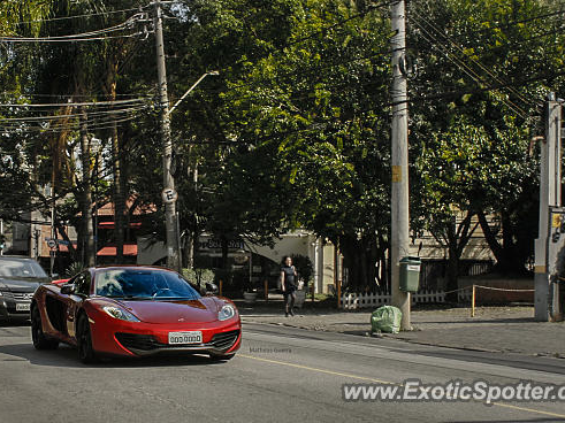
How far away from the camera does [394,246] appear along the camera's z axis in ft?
62.1

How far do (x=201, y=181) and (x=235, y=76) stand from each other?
793cm

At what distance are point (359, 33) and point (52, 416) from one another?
71.4 feet

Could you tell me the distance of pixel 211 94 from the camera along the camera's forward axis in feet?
116

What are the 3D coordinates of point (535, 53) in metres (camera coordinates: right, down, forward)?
(8.57, -5.36, 26.72)

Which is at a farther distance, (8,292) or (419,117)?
(419,117)

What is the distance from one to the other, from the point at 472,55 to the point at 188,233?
748 inches

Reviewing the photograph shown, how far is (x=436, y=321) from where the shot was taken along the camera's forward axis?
71.6ft

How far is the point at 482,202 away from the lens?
27.0 metres

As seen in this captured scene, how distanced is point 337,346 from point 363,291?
14.2 m

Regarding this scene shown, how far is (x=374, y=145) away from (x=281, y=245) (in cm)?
2071

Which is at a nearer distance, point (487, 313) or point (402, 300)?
point (402, 300)

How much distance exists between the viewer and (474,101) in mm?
27219

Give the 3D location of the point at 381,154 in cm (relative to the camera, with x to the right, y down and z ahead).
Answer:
(322, -186, 2552)

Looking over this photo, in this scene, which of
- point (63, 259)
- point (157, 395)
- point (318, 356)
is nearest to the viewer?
point (157, 395)

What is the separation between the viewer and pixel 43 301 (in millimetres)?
13100

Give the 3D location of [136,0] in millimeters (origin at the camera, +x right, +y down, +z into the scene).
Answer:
(-6574, -9501, 34769)

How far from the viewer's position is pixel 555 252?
20.6 metres

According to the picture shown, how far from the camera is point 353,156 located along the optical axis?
26.0 metres

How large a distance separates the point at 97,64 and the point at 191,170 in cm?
971

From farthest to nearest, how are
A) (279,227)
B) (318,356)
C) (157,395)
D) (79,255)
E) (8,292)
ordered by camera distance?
(79,255)
(279,227)
(8,292)
(318,356)
(157,395)

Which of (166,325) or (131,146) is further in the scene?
(131,146)

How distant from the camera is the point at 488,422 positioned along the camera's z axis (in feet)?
24.4
